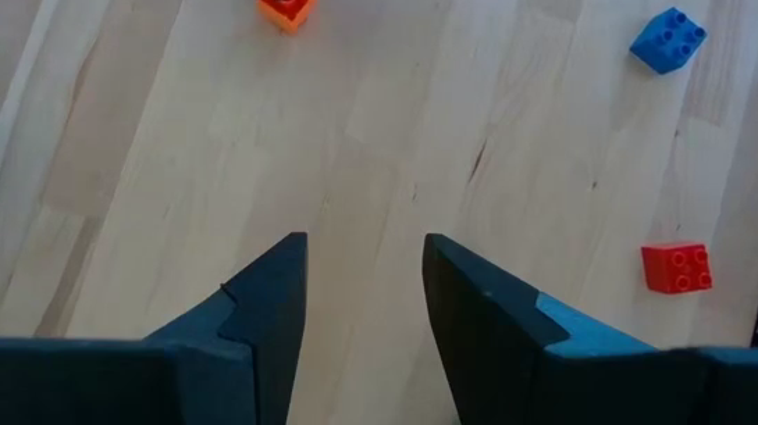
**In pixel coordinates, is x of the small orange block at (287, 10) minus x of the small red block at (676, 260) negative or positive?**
negative

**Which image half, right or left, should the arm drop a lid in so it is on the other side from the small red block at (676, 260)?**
left

